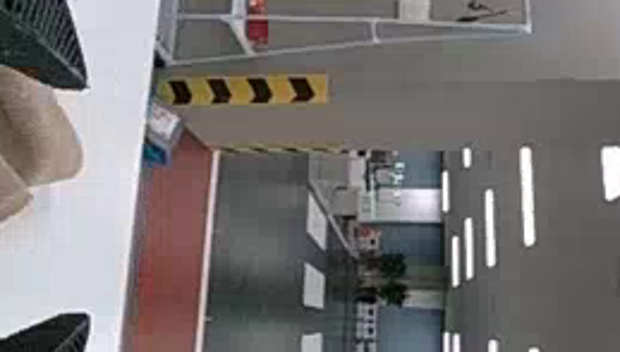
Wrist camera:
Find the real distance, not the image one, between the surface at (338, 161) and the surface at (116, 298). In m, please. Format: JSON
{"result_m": 6.72}
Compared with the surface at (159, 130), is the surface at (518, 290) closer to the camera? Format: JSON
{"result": false}
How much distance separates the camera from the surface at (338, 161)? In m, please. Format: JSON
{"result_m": 7.21}
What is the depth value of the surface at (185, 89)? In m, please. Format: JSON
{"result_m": 2.37}
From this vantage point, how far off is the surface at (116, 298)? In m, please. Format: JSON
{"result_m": 0.52}
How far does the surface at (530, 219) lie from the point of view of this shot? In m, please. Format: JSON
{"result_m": 6.15}
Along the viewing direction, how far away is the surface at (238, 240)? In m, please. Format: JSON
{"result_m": 3.75}
